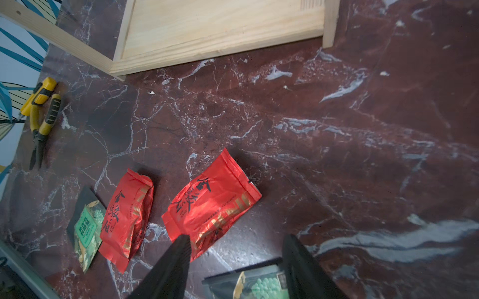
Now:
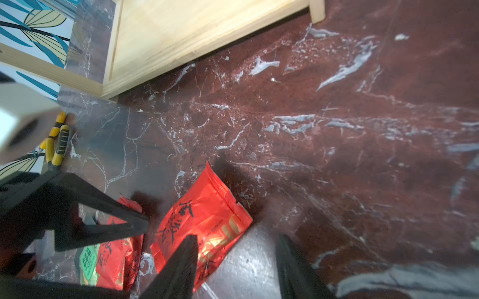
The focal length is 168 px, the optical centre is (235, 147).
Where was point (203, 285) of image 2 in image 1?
[210, 249]
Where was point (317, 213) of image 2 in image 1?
[310, 194]
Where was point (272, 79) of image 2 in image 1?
[285, 87]
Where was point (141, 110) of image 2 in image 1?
[152, 92]
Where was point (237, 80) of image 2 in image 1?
[254, 81]
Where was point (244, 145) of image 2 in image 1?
[256, 137]
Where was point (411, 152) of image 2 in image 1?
[380, 156]
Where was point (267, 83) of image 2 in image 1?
[280, 89]
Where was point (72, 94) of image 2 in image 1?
[64, 63]
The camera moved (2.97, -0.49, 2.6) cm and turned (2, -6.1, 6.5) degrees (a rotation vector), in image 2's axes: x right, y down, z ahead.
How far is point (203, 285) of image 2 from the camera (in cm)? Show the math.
Same point in image 1: (210, 249)
Lens distortion: small, but non-square pixels can throw off triangulation
Depth ~ 13.9 cm
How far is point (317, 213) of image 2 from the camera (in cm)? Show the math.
Same point in image 1: (310, 194)
Lens distortion: small
Corrected for the turn = (310, 194) rotated by (-2, 6.1, -6.5) degrees = (339, 193)
Parallax in x = 339 - 317 = 22 px
Pixels from centre = 339 - 235 = 104 px
Depth = (focal length * move right - pixels from centre * move ahead) / parallax = (168 * 2.97 - 104 * 2.6) / 22 = (498.96 - 270.4) / 22 = 228.56 / 22 = 10.4 cm
